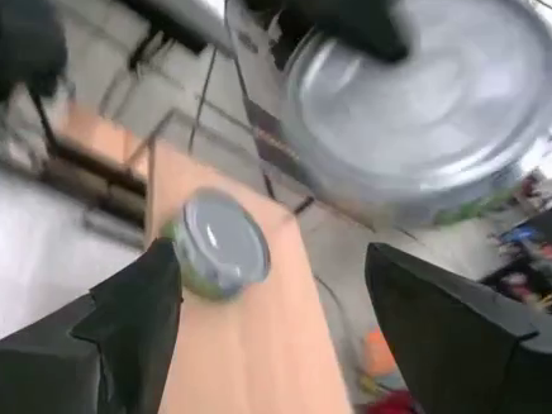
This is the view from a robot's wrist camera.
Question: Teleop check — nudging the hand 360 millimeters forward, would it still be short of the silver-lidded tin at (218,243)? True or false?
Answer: false

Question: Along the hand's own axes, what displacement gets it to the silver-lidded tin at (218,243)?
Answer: left: 28 millimeters, down: 79 millimeters, forward: 154 millimeters

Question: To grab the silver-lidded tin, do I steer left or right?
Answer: left

